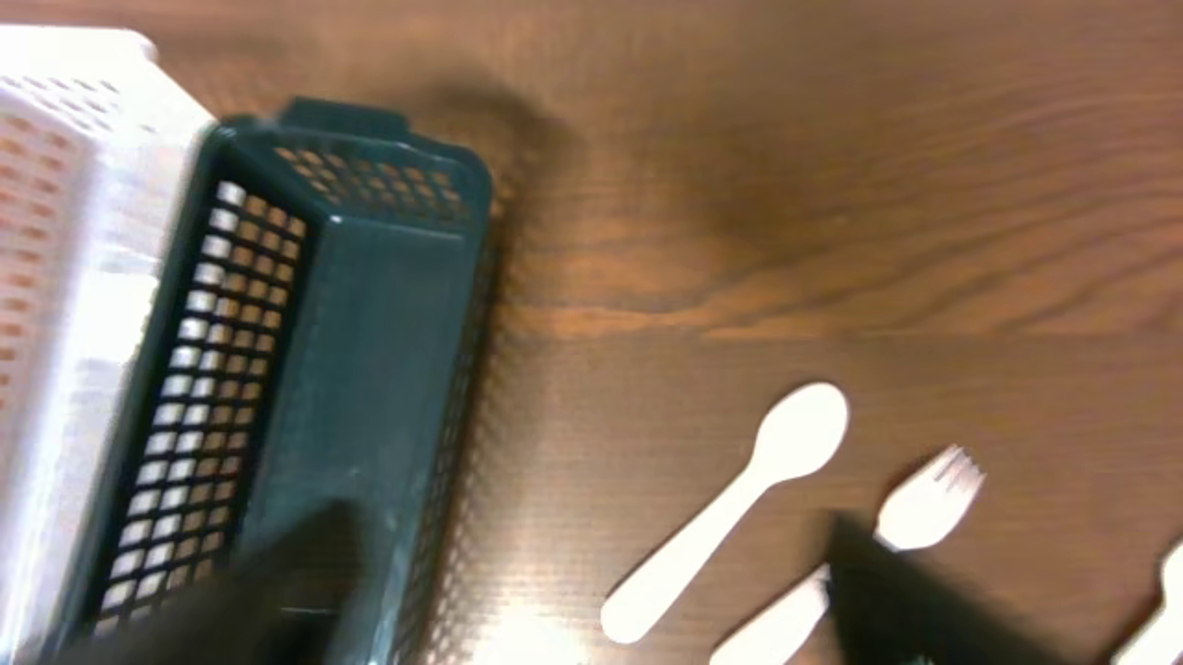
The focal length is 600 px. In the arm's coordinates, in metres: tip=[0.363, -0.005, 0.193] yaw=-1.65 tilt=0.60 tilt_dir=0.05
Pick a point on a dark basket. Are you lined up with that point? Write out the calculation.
Dark basket: pixel (298, 388)
Going straight down, the gripper lands at: (624, 470)
Error right in the picture ≈ -0.171 m
Error up in the picture ≈ 0.040 m
Picture right, in the arm's axes = (cos(yaw), sin(yaw)) = (cos(-1.65), sin(-1.65)) = (-0.079, -0.997)
Picture up, in the arm's axes = (-sin(yaw), cos(yaw)) = (0.997, -0.079)
Move = error right × picture right + error up × picture up = -0.171 × (-0.079, -0.997) + 0.040 × (0.997, -0.079) = (0.053, 0.167) m
Goal = tip + move = (0.363, -0.005) + (0.053, 0.167) = (0.416, 0.162) m
Length of the move = √(0.053² + 0.167²) = 0.175 m
Lined up (within 0.02 m)? 0.175 ≥ 0.02, so no
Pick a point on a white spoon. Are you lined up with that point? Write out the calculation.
White spoon: pixel (803, 427)
Going straight down, the gripper lands at: (624, 470)
Error right in the picture ≈ 0.088 m
Error up in the picture ≈ 0.021 m
Picture right, in the arm's axes = (cos(yaw), sin(yaw)) = (cos(-1.65), sin(-1.65)) = (-0.079, -0.997)
Picture up, in the arm's axes = (-sin(yaw), cos(yaw)) = (0.997, -0.079)
Move = error right × picture right + error up × picture up = 0.088 × (-0.079, -0.997) + 0.021 × (0.997, -0.079) = (0.014, -0.089) m
Goal = tip + move = (0.363, -0.005) + (0.014, -0.089) = (0.377, -0.094) m
Length of the move = √(0.014² + (-0.089)²) = 0.090 m
Lined up (within 0.02 m)? 0.090 ≥ 0.02, so no
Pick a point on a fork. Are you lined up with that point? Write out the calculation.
Fork: pixel (926, 505)
Going straight down, the gripper lands at: (624, 470)
Error right in the picture ≈ 0.140 m
Error up in the picture ≈ -0.014 m
Picture right, in the arm's axes = (cos(yaw), sin(yaw)) = (cos(-1.65), sin(-1.65)) = (-0.079, -0.997)
Picture up, in the arm's axes = (-sin(yaw), cos(yaw)) = (0.997, -0.079)
Move = error right × picture right + error up × picture up = 0.140 × (-0.079, -0.997) + (-0.014) × (0.997, -0.079) = (-0.025, -0.138) m
Goal = tip + move = (0.363, -0.005) + (-0.025, -0.138) = (0.338, -0.143) m
Length of the move = √((-0.025)² + (-0.138)²) = 0.140 m
Lined up (within 0.02 m)? 0.140 ≥ 0.02, so no
